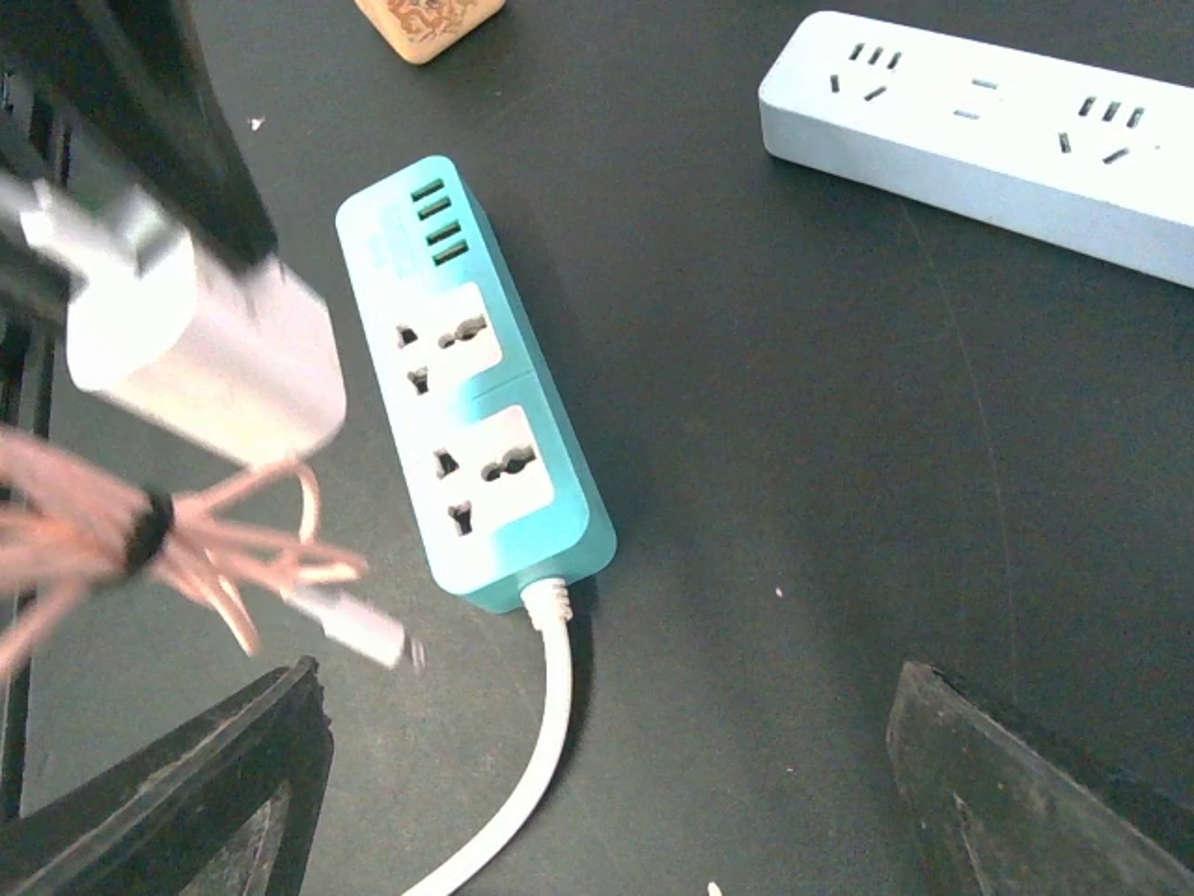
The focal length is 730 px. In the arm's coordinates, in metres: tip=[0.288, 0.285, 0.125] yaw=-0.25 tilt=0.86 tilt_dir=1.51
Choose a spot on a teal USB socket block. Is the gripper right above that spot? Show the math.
Teal USB socket block: at (512, 514)
Spot straight below the gripper: (699, 728)
Error right in the picture: about -0.046 m
Error up in the picture: about 0.055 m
Picture right, in the arm's axes = (cos(yaw), sin(yaw)) = (cos(-0.25), sin(-0.25)) = (0.969, -0.247)
Picture up, in the arm's axes = (-sin(yaw), cos(yaw)) = (0.247, 0.969)
Move = error right * picture right + error up * picture up = -0.046 * (0.969, -0.247) + 0.055 * (0.247, 0.969) = (-0.031, 0.065) m
Goal = tip + move = (0.288, 0.285) + (-0.031, 0.065) = (0.257, 0.350) m
Distance to move = sqrt((-0.031)^2 + 0.065^2) = 0.072 m
Lined up (within 0.02 m)? 0.072 >= 0.02, so no
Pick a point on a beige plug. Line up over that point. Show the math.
Beige plug: at (420, 28)
Spot straight below the gripper: (699, 728)
Error right in the picture: about -0.103 m
Error up in the picture: about 0.281 m
Picture right, in the arm's axes = (cos(yaw), sin(yaw)) = (cos(-0.25), sin(-0.25)) = (0.969, -0.247)
Picture up, in the arm's axes = (-sin(yaw), cos(yaw)) = (0.247, 0.969)
Move = error right * picture right + error up * picture up = -0.103 * (0.969, -0.247) + 0.281 * (0.247, 0.969) = (-0.030, 0.298) m
Goal = tip + move = (0.288, 0.285) + (-0.030, 0.298) = (0.258, 0.583) m
Distance to move = sqrt((-0.030)^2 + 0.298^2) = 0.300 m
Already lined up (within 0.02 m)? 0.300 >= 0.02, so no
